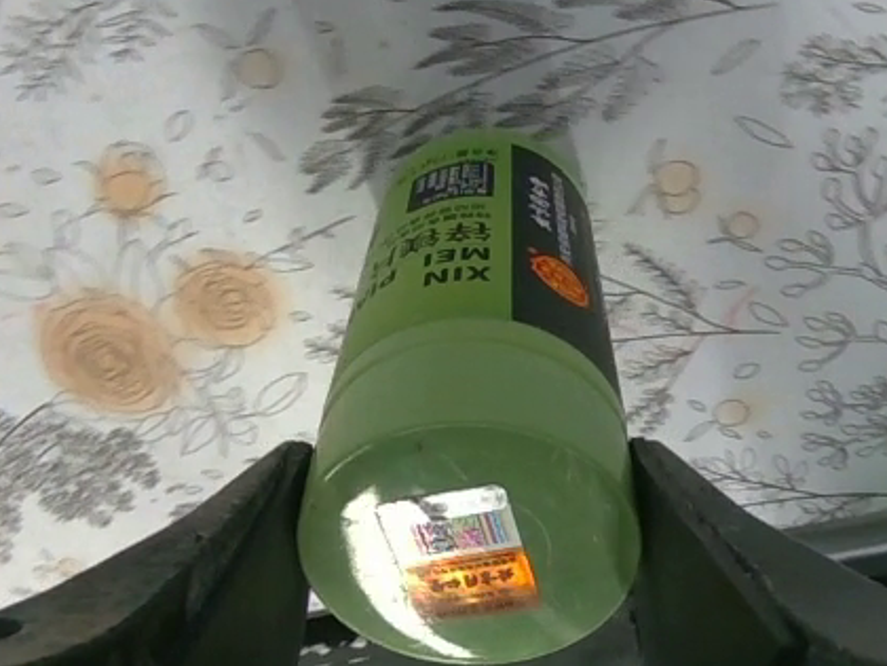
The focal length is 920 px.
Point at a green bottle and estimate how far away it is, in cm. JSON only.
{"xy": [469, 531], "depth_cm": 12.3}
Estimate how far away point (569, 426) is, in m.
0.121
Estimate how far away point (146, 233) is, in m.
0.235
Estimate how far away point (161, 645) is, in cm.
7.9
